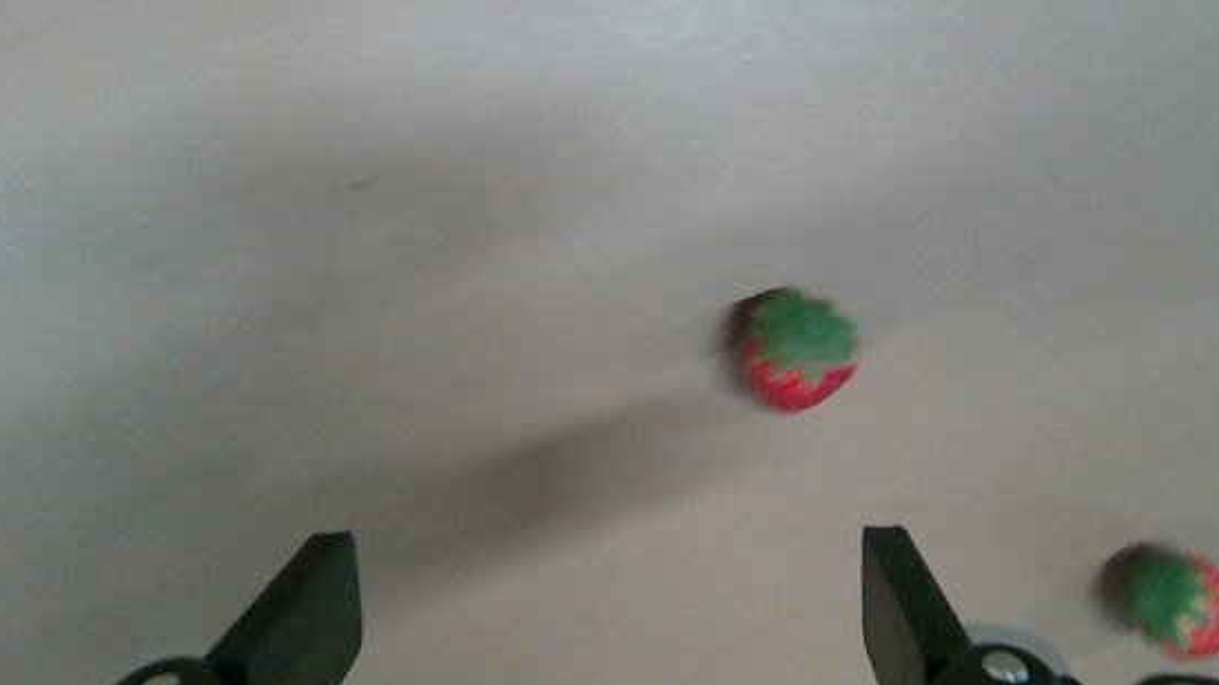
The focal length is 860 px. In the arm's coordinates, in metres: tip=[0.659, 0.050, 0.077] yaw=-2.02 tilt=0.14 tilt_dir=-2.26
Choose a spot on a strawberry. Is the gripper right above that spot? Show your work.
Strawberry: pixel (798, 344)
Spot straight below the gripper: (588, 400)
Error right in the picture ≈ 0.055 m
Error up in the picture ≈ 0.019 m
Picture right, in the arm's axes = (cos(yaw), sin(yaw)) = (cos(-2.02), sin(-2.02)) = (-0.434, -0.901)
Picture up, in the arm's axes = (-sin(yaw), cos(yaw)) = (0.901, -0.434)
Move = error right × picture right + error up × picture up = 0.055 × (-0.434, -0.901) + 0.019 × (0.901, -0.434) = (-0.007, -0.058) m
Target = tip + move = (0.659, 0.050) + (-0.007, -0.058) = (0.652, -0.008) m
Distance to move = √((-0.007)² + (-0.058)²) = 0.058 m
Lined up (within 0.02 m)? 0.058 ≥ 0.02, so no
